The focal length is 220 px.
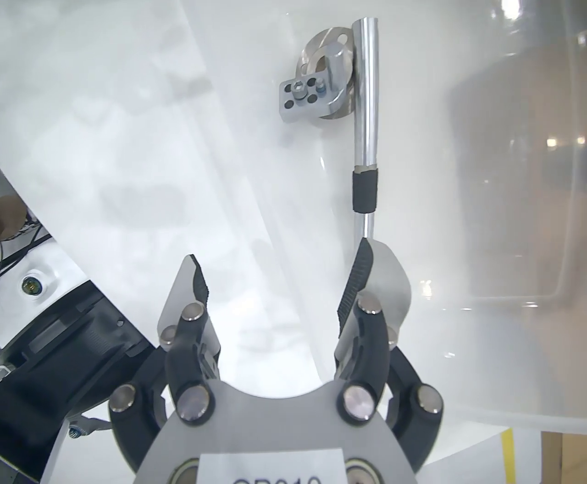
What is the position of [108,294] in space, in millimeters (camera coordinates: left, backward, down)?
(190, -226, 58)

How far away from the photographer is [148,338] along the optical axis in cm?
24.5

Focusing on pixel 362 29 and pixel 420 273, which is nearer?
pixel 362 29

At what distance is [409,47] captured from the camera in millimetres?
168

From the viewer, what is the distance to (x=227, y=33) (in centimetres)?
16.0

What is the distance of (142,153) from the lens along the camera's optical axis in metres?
0.19

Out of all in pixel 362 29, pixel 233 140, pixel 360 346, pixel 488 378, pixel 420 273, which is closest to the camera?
pixel 360 346

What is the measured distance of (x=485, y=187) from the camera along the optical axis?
204 mm

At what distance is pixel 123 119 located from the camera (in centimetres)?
17.6

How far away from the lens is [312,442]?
0.05 meters

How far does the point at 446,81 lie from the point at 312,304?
244mm

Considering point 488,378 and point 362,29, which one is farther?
point 488,378

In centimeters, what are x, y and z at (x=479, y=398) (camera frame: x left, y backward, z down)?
(-27.6, -29.4, 22.9)

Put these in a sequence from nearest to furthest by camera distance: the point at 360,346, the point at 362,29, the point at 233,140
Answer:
the point at 360,346, the point at 362,29, the point at 233,140

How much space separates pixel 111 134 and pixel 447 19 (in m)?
0.30

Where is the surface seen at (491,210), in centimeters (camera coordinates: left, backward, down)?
(-20.5, -21.1, -2.9)

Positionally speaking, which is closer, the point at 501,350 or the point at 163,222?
the point at 163,222

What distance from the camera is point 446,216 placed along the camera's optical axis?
0.701ft

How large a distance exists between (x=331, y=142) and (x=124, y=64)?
180 millimetres

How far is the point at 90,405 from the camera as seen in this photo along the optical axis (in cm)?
56.9

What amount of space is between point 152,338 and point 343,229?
24.2 centimetres

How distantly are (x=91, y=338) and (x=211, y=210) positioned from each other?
0.66 metres

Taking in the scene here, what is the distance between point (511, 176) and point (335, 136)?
0.18 m
